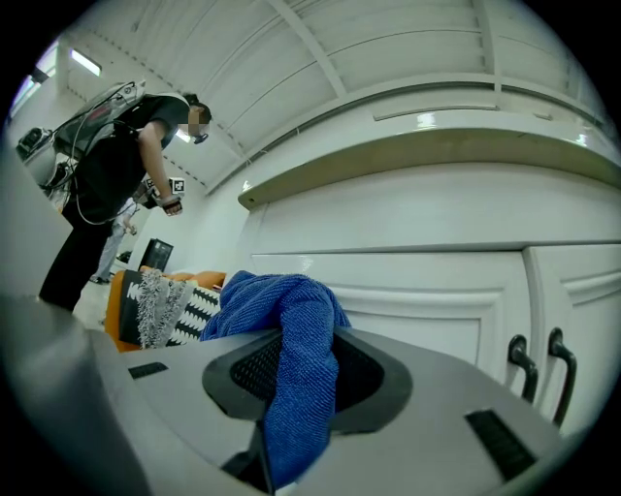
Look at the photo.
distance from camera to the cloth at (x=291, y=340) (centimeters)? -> 7.6 cm
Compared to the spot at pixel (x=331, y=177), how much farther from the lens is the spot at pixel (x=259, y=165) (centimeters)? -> 175.6 cm
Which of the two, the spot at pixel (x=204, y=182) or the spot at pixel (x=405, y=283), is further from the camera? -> The spot at pixel (x=204, y=182)
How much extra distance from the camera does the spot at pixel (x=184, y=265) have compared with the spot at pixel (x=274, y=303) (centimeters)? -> 220.2 cm
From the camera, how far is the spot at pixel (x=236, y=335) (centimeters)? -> 7.3 cm
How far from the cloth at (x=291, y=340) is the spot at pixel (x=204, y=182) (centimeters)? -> 423.6 cm
